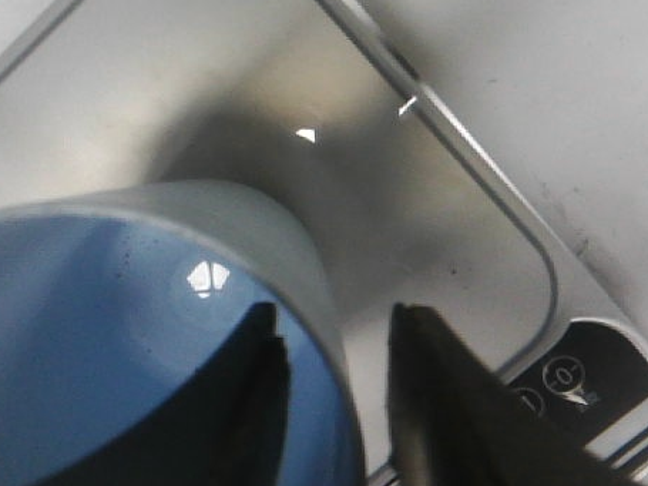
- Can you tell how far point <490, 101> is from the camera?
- It's 0.198 meters away.
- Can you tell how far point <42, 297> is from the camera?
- It's 0.161 meters away.
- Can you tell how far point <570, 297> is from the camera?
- It's 0.174 meters away.
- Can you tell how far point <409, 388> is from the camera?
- It's 0.114 meters away.
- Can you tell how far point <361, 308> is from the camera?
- It's 0.178 meters away.
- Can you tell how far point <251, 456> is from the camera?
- It's 0.088 meters away.
